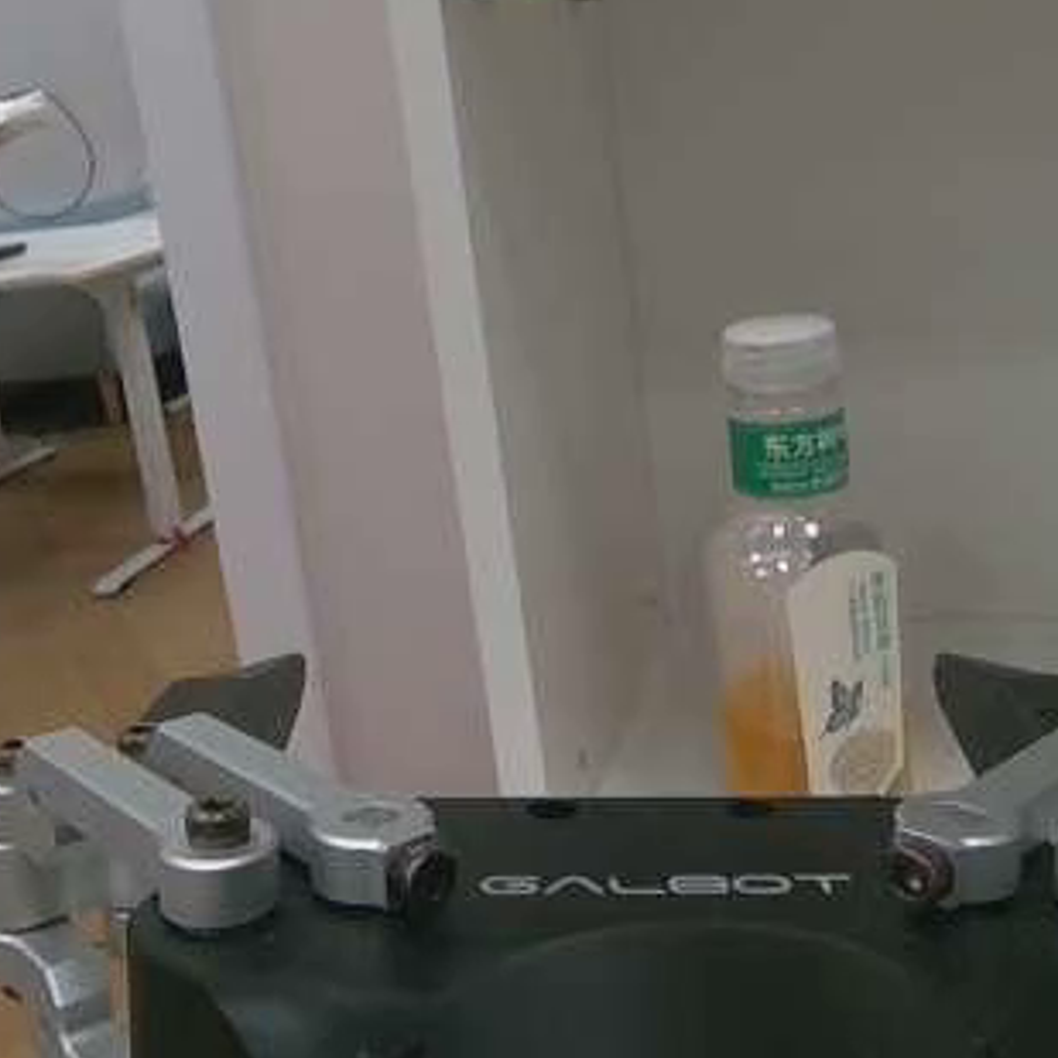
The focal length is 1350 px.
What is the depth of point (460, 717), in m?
0.787
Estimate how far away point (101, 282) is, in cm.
298.8
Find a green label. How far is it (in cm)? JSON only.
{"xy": [778, 457], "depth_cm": 45.9}
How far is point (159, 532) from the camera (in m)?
3.234
